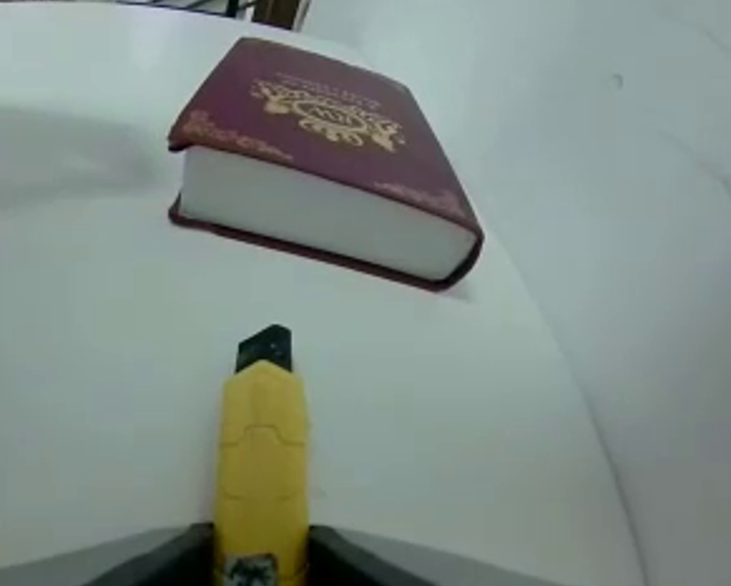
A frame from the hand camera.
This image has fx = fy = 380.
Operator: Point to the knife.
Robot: (262, 552)
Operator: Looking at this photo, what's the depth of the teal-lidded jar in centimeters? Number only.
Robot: no teal-lidded jar in this image
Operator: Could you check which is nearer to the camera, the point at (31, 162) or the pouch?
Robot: not in the image
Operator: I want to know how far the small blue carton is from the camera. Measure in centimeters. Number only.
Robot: small blue carton not found
